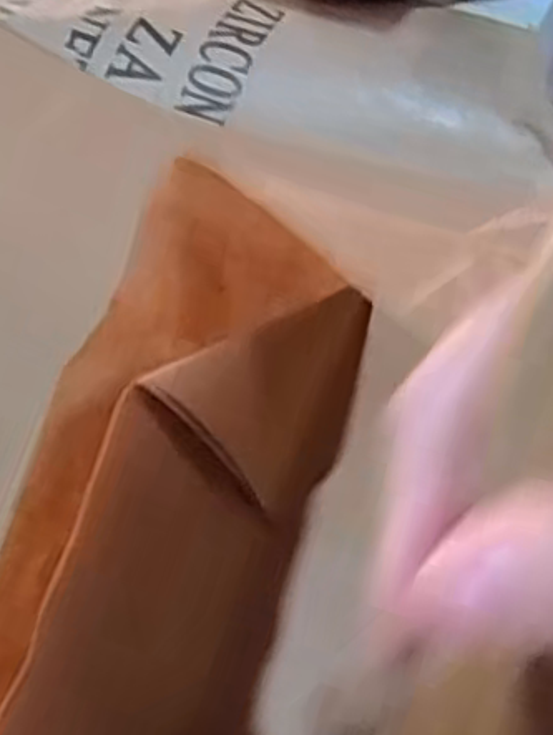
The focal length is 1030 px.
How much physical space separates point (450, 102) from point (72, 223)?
0.182 m

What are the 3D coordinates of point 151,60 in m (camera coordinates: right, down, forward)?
(-0.059, -0.147, 0.487)

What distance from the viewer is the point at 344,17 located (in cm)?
48.5

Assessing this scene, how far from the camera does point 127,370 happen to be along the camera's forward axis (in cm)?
25.7

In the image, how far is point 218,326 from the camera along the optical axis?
0.290 meters

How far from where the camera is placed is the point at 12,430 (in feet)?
1.110

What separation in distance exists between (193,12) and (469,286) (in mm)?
305

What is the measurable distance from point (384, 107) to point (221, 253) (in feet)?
0.646

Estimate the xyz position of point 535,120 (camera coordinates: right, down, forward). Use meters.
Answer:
(0.116, -0.111, 0.445)

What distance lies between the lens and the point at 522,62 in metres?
0.460

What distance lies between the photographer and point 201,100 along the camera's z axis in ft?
1.575

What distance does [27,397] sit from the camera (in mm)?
343

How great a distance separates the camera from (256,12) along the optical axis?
0.493 meters

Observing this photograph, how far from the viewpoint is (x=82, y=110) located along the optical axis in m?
0.391

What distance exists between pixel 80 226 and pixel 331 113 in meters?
0.142

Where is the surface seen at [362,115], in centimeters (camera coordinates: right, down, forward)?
(3.9, -11.4, 45.3)

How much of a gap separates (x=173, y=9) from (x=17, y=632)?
1.175ft

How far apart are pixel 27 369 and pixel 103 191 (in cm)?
7.2
